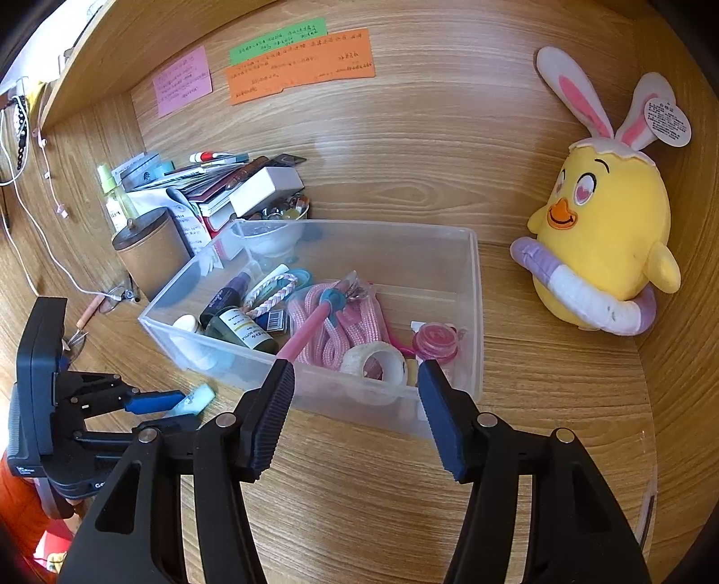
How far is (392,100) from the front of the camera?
25.1 centimetres

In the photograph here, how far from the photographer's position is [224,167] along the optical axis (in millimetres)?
298

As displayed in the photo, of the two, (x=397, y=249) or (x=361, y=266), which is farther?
(x=361, y=266)

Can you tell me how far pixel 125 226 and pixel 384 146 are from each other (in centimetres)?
37.4

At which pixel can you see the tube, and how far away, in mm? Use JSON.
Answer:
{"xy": [195, 399], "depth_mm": 199}

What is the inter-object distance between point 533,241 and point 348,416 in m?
0.205

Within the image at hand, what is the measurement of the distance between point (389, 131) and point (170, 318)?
30.4 cm

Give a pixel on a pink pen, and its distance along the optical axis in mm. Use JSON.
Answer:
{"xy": [310, 327], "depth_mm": 168}

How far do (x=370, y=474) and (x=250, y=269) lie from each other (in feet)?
0.843

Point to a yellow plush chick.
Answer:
(601, 225)

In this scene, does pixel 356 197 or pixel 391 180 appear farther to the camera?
pixel 356 197

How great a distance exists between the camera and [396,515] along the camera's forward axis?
0.133 meters

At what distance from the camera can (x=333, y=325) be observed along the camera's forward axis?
215 millimetres

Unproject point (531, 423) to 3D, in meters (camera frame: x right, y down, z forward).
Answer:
(0.132, 0.093, 0.160)

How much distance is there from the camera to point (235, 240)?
295 mm

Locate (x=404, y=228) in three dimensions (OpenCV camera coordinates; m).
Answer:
(0.045, -0.062, 0.239)

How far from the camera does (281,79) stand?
26.0 centimetres

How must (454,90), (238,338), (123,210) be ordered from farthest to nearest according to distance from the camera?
(123,210) > (454,90) > (238,338)

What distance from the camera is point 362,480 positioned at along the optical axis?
0.510ft

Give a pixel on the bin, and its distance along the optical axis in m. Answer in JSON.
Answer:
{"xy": [476, 291], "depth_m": 0.166}

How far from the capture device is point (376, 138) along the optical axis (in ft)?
0.948
